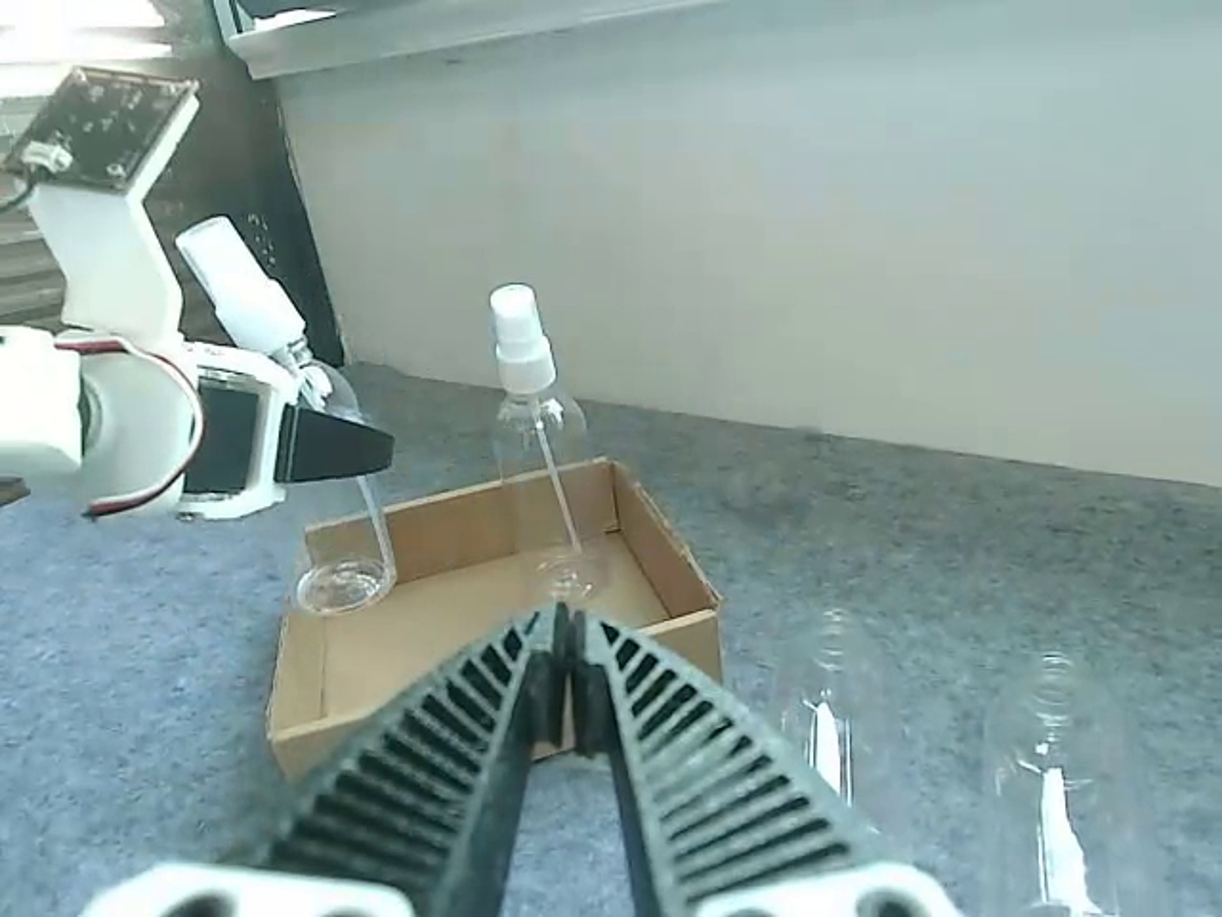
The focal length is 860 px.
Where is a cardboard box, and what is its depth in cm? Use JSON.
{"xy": [346, 663], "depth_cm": 36.9}
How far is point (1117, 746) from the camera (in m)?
0.275
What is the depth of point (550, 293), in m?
0.580
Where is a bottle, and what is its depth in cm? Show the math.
Location: (541, 440)
Edges: (495, 452), (587, 436)
Span in pixels = √((587 - 495)² + (452 - 436)²) = 93 px
Real span ≈ 4.0 cm
Depth = focal length · real span / span in pixels = 860 · 4.0 / 93 = 37.0 cm
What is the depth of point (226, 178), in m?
0.652
